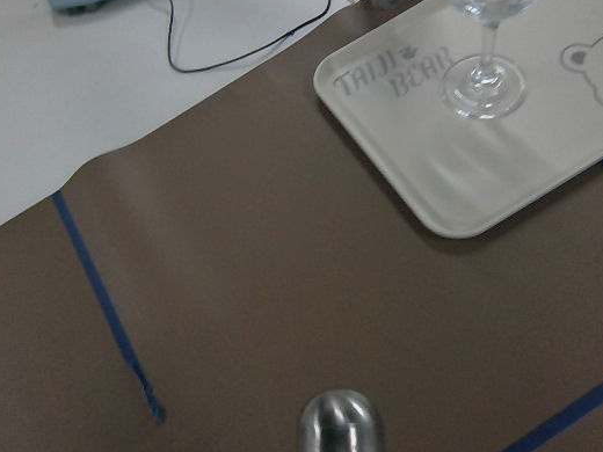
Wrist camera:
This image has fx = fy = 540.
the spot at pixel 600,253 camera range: 15 inches
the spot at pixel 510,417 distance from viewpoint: 14 inches
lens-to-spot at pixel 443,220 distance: 16 inches
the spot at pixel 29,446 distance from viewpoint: 16 inches
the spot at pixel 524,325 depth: 15 inches
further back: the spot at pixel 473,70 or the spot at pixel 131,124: the spot at pixel 131,124
